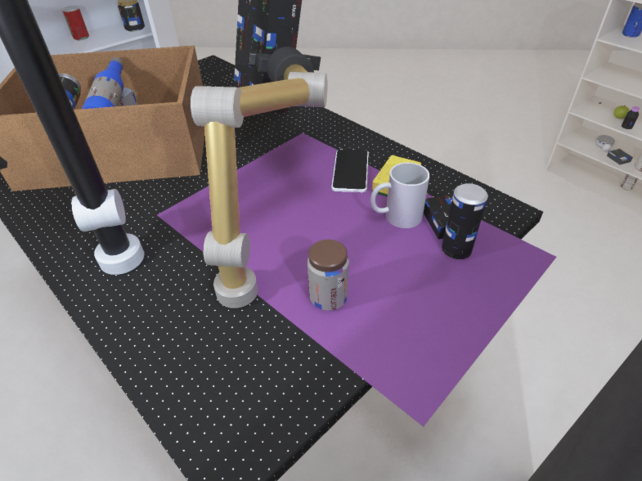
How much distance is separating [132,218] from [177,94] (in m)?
0.425

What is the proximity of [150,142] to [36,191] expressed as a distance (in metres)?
0.278

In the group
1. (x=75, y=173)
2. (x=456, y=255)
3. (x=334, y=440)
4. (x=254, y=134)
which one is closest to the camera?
(x=75, y=173)

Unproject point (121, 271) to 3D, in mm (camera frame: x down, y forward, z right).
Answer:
(53, 800, -347)

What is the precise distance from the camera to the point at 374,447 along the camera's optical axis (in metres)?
1.507

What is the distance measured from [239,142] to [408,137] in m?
1.952

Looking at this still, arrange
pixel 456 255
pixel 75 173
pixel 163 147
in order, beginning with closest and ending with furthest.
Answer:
pixel 75 173
pixel 456 255
pixel 163 147

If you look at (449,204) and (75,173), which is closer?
(75,173)

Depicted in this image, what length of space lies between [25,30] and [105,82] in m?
0.447

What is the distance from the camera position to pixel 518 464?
145.9cm

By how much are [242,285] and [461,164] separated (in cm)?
218.8

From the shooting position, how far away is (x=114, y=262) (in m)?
0.785

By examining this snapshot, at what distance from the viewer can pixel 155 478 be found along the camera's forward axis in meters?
1.455

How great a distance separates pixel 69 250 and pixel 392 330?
0.608 meters

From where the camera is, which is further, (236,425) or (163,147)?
(163,147)

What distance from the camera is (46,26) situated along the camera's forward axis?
1.948m

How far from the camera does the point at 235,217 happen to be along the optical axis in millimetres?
669

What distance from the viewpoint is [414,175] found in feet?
2.855

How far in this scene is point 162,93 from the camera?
1.178 m

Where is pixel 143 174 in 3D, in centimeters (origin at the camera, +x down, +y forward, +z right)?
(-14.4, 100.1, -38.6)

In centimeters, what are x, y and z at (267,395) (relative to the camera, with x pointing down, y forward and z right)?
(21.5, 63.8, -7.5)

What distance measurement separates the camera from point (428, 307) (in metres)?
0.741
